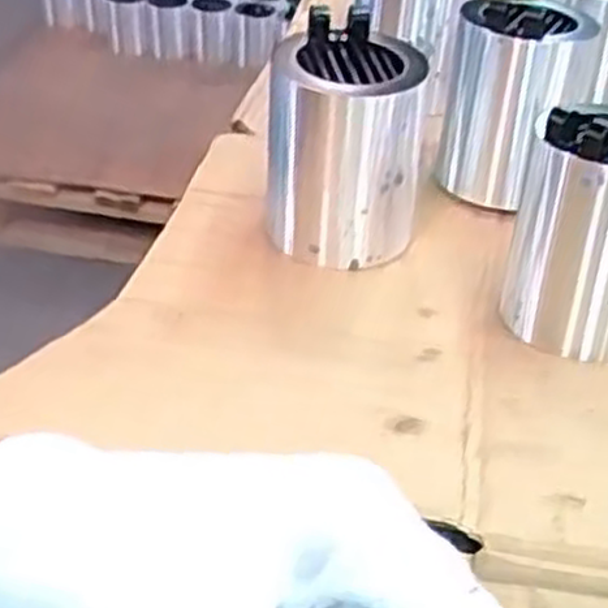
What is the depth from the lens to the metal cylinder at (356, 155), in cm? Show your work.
Opposite edges: (354, 7), (334, 268)
Physical size across the line of sight: about 15.4 cm
Size in the image = sqrt((354 - 334)^2 + (268 - 7)^2) = 262 px
Focal length: about 960 px
Depth = focal length * physical size / size in the image = 960 * 15.4 / 262 = 56.4 cm
